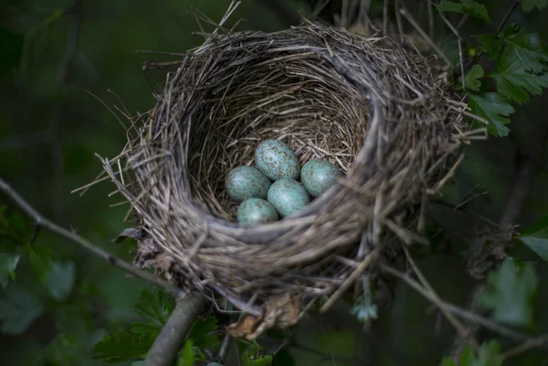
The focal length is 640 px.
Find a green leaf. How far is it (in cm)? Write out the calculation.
Position in the image: (511, 293)
Opposite edges: (510, 323), (512, 260)
Size in the image = √((512 − 510)² + (323 − 260)²) = 63 px
Real size ≈ 3.9 cm
Distance = focal length × real size / size in the image = 640 × 3.9 / 63 = 39.6 cm
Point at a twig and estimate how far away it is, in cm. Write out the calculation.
Position in the image: (459, 310)
Opposite edges: (381, 266), (531, 339)
Size in the image = √((531 − 381)² + (339 − 266)²) = 167 px
Real size ≈ 10.3 cm
Distance = focal length × real size / size in the image = 640 × 10.3 / 167 = 39.5 cm
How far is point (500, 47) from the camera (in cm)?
53.3
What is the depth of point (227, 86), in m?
0.607
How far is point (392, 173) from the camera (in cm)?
49.1
